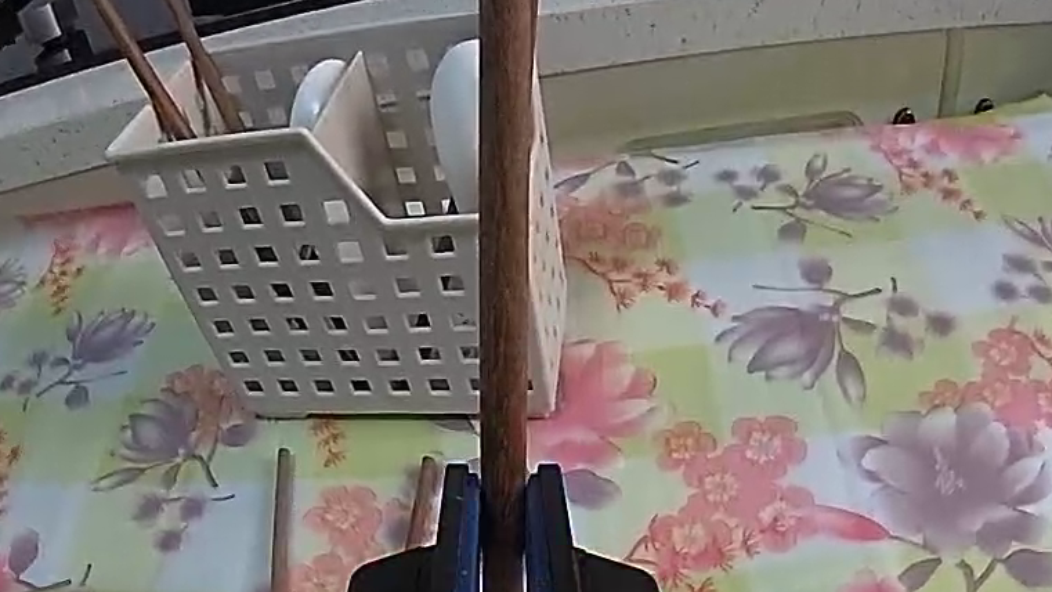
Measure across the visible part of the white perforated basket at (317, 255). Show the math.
Actual size ≈ 15.9 cm
Edges: (290, 44), (297, 416)
Size in pixels = √((297 - 290)² + (416 - 44)²) = 372 px
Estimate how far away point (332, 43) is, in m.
0.332
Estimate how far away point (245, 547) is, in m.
0.324
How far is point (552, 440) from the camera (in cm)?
34.3
